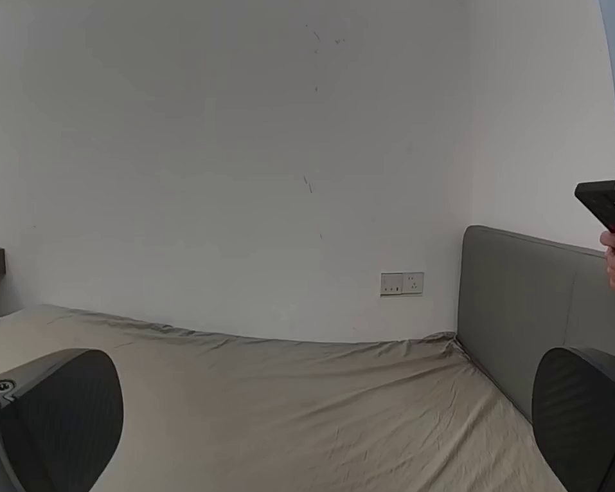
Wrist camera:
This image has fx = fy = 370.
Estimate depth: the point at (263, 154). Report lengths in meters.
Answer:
1.421 meters
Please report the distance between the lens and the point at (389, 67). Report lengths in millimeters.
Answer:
1342 millimeters
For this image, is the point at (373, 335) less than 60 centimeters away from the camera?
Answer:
No
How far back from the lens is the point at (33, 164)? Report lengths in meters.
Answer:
1.481 meters
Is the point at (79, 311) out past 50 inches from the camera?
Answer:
Yes
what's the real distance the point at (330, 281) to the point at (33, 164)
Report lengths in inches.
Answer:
61.5 inches
